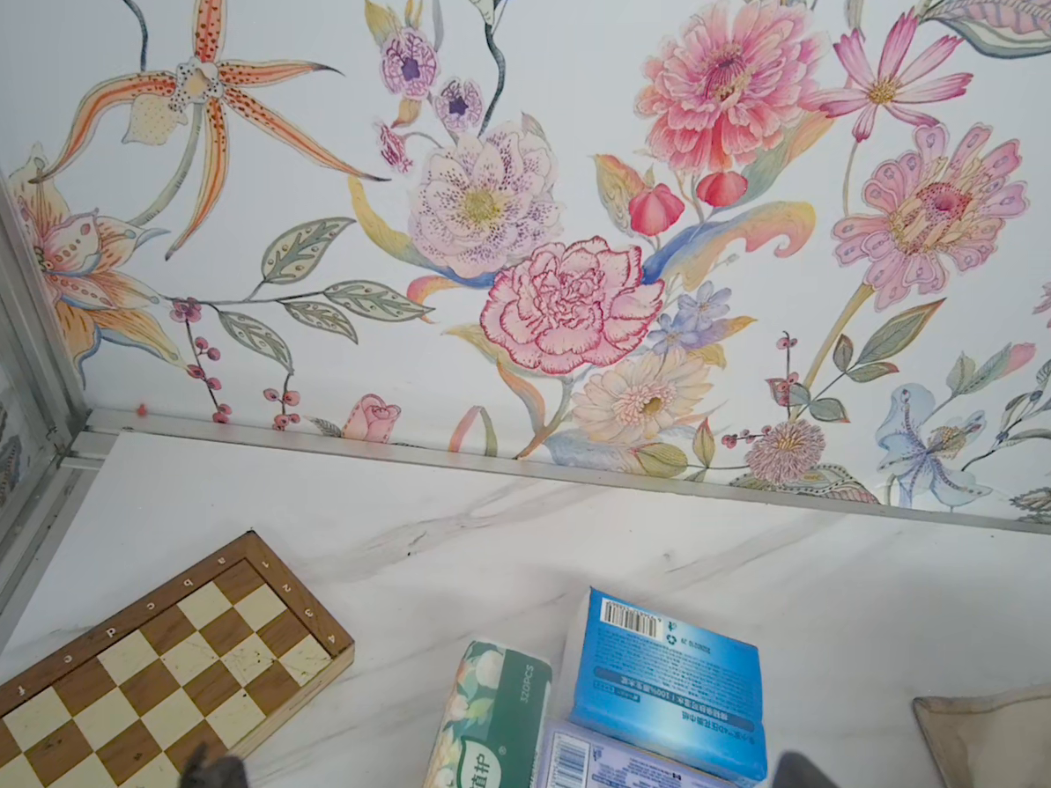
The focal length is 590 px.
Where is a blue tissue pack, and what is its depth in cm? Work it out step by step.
Location: (670, 681)
Edge pixels: (580, 657), (762, 723)
Apparent span = sqrt((762 - 580)**2 + (723 - 657)**2) = 194 px
Real span ~ 12.8 cm
Depth = focal length * real span / apparent span = 590 * 12.8 / 194 = 38.9 cm
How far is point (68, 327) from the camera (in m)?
0.503
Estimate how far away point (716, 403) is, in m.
0.611
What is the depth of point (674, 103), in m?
0.418
